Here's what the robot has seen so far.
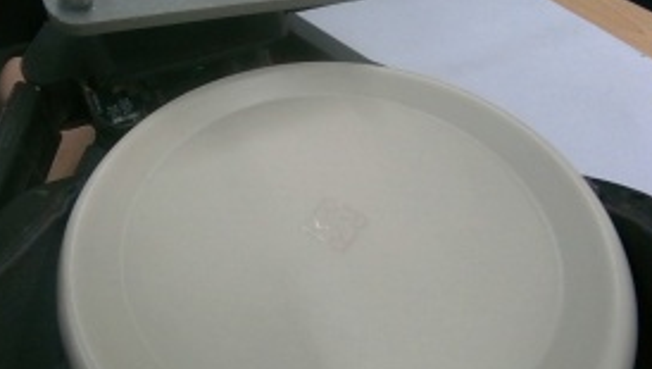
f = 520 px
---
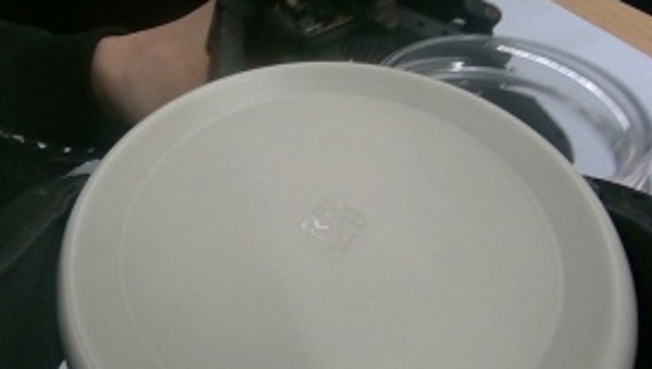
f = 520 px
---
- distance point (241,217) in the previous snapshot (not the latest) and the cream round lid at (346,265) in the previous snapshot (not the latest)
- 1.7 cm
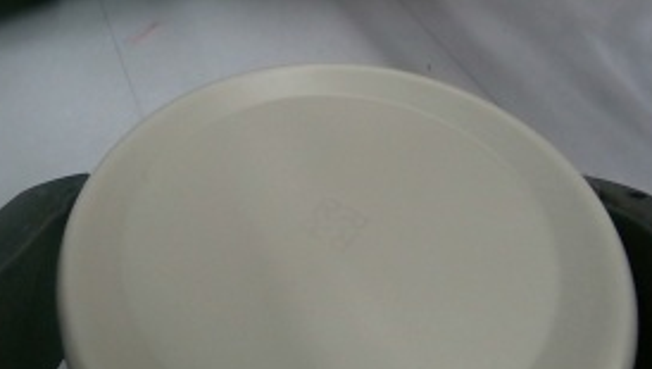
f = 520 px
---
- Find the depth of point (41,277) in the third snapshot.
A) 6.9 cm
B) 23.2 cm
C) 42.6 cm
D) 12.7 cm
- A
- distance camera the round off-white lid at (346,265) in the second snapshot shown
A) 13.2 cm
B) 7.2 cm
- B
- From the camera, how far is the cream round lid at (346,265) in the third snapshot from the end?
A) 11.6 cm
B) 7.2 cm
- B
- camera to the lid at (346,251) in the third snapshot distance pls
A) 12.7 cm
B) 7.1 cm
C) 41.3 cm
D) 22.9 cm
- B
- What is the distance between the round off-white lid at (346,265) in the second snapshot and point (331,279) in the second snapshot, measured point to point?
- 0.3 cm
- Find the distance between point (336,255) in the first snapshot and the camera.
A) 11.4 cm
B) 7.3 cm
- B
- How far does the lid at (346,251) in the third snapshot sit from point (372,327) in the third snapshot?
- 1.1 cm
